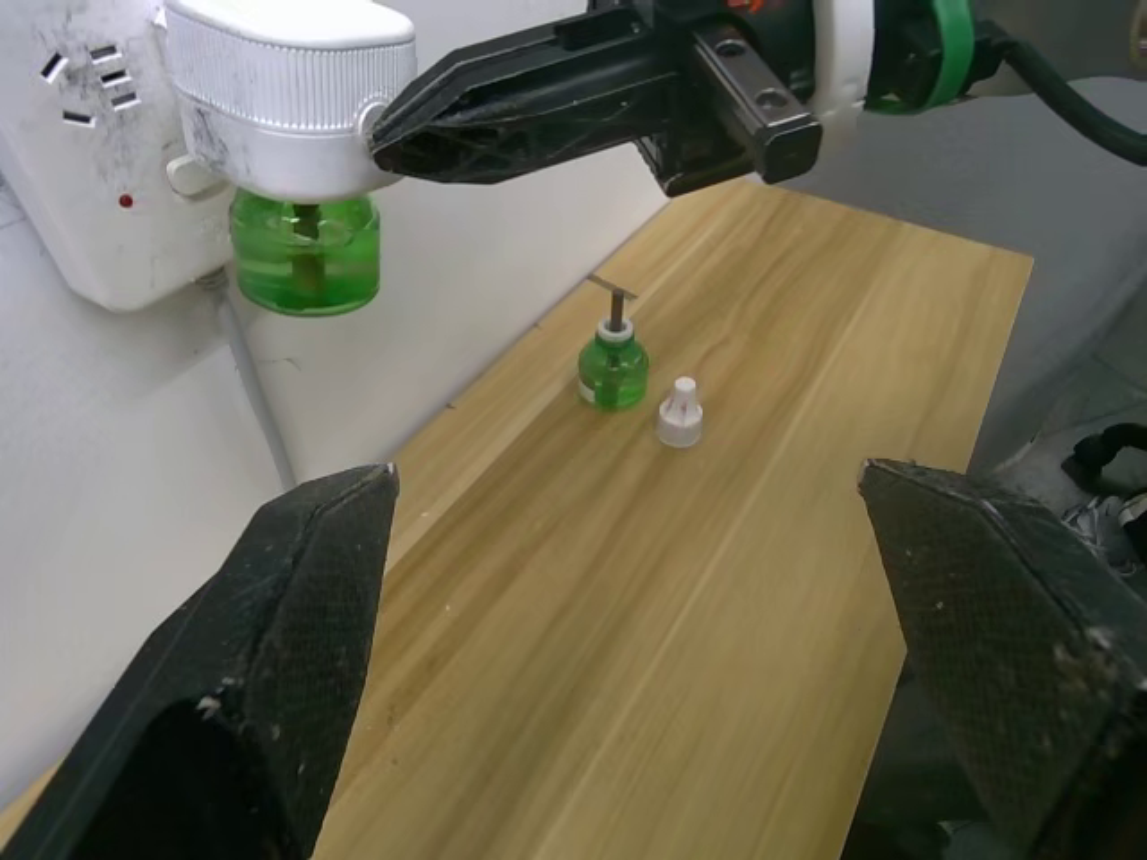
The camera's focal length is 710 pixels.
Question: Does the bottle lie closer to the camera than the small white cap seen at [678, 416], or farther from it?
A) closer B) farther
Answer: A

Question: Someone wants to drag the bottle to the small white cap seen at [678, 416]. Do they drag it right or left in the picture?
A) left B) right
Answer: B

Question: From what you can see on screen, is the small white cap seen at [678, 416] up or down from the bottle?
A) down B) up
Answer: A

